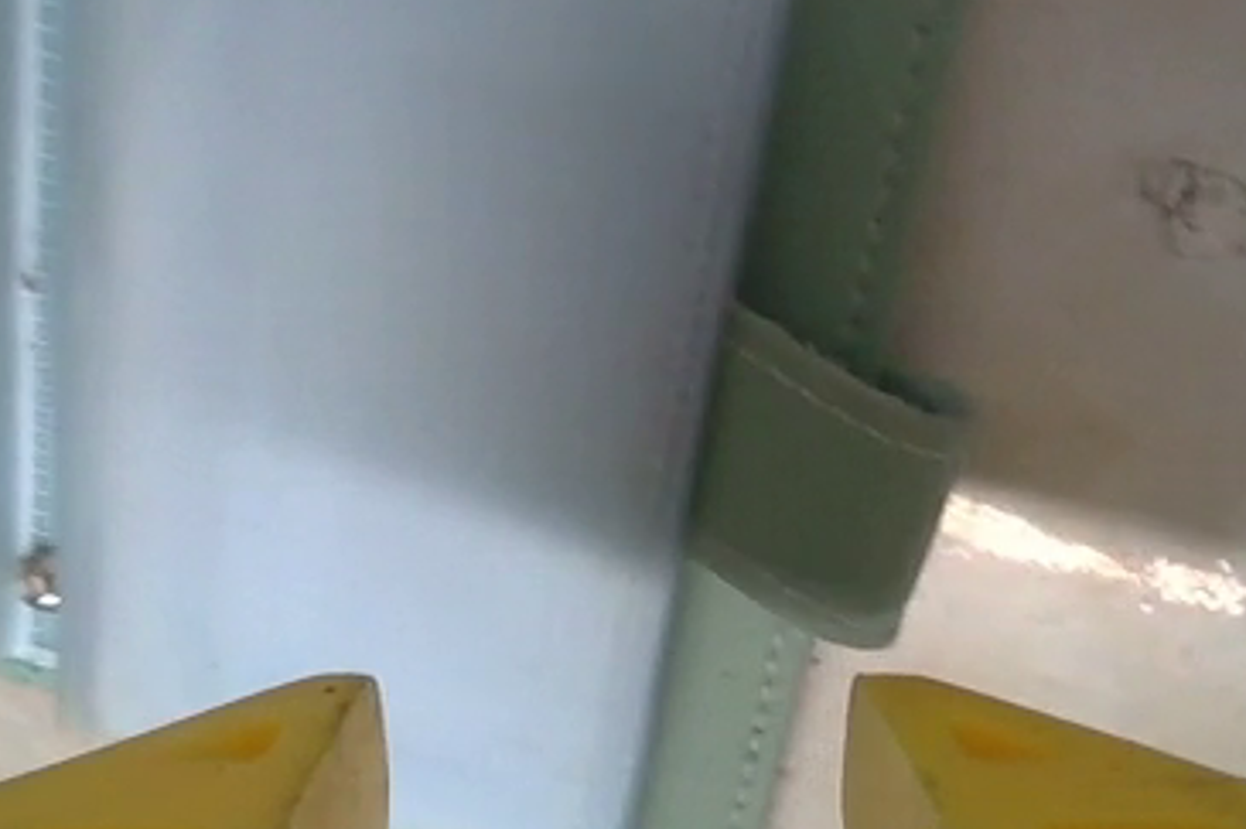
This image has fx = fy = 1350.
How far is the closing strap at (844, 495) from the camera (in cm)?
10.6
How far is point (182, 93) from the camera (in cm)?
11.5
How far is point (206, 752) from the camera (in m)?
0.078
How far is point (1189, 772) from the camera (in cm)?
7.4
